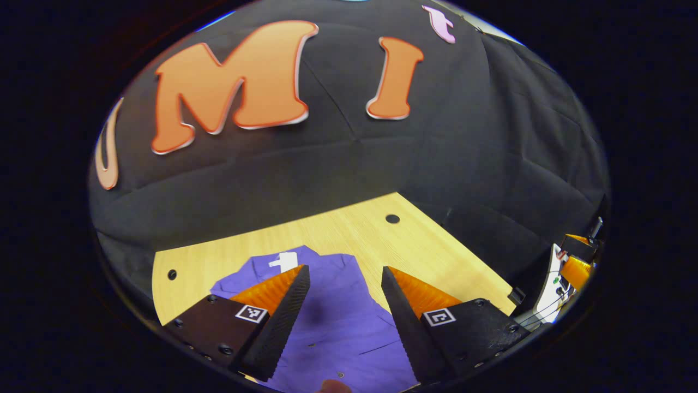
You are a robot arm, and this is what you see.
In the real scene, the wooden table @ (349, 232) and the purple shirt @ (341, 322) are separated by 33.0 cm, point to point.
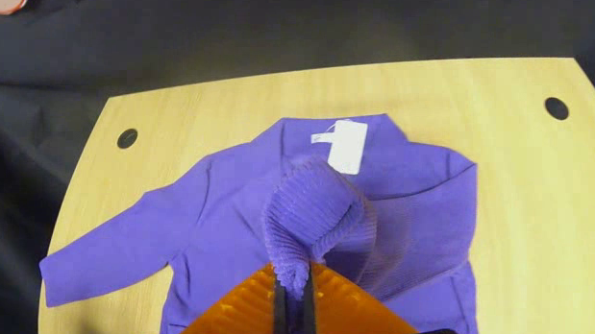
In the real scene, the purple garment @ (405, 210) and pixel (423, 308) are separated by 15.4 cm, point to point.
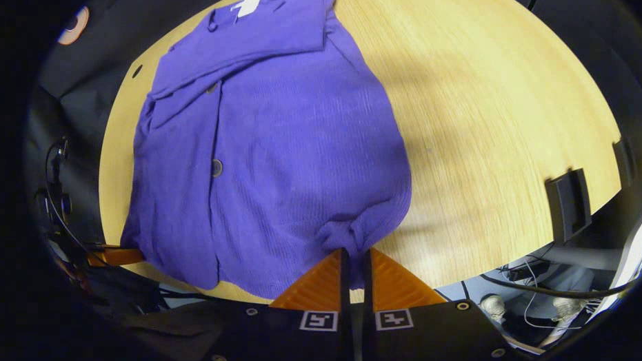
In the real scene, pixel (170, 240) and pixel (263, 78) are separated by 26.3 cm, point to point.
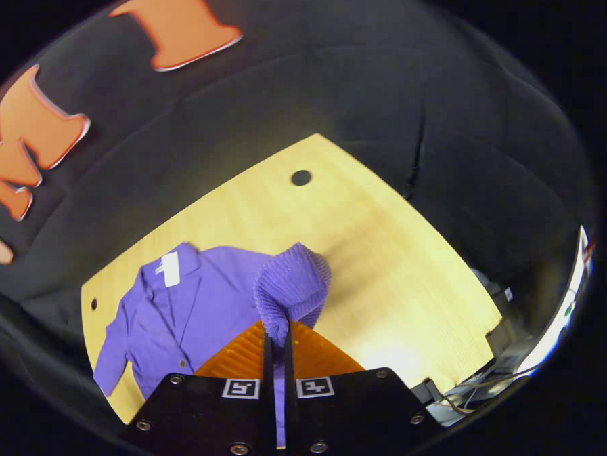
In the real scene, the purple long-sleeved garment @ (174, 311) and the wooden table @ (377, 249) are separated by 45.2 cm, point to point.
